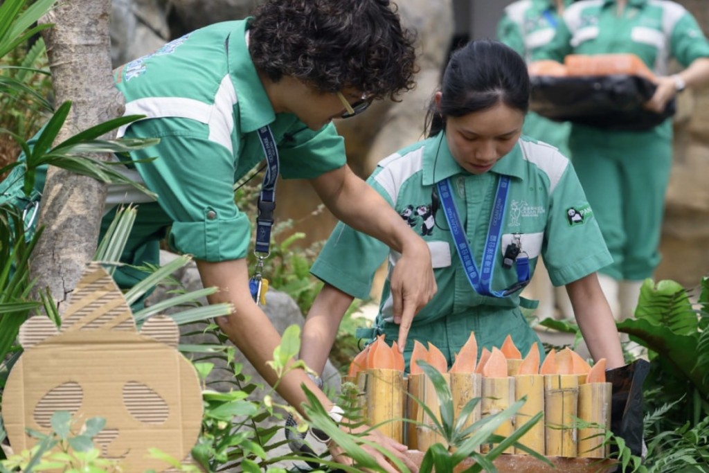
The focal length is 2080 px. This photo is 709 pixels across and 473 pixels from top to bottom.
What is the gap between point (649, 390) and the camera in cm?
660

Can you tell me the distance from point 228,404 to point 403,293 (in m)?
1.65

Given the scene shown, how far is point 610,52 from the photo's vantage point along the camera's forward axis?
12.1m

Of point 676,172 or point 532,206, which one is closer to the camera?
point 532,206

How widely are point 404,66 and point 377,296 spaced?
37.6ft

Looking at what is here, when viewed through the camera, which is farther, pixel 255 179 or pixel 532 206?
pixel 255 179

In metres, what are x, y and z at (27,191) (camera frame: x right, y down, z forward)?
(-0.73, -0.10, 4.65)

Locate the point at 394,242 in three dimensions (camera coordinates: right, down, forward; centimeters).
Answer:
(10, 2, 548)

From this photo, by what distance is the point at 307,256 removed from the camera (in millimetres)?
12695

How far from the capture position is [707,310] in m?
6.32

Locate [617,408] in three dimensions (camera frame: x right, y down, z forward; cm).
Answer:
(62, 41, 492)

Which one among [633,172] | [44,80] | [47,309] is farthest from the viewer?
[633,172]

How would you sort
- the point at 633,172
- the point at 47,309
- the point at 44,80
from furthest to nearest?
the point at 633,172 → the point at 44,80 → the point at 47,309

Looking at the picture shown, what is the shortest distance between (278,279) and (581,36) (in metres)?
2.88

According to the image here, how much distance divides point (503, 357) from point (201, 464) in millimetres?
1234

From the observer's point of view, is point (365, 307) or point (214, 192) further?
point (365, 307)

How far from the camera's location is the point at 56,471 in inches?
143

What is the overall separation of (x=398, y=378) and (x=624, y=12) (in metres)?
7.87

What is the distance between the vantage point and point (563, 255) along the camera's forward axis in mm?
6051

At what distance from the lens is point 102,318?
11.8ft

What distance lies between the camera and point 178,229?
14.8 ft

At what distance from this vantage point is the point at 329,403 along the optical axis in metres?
4.43

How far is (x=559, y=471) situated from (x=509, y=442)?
0.87 m
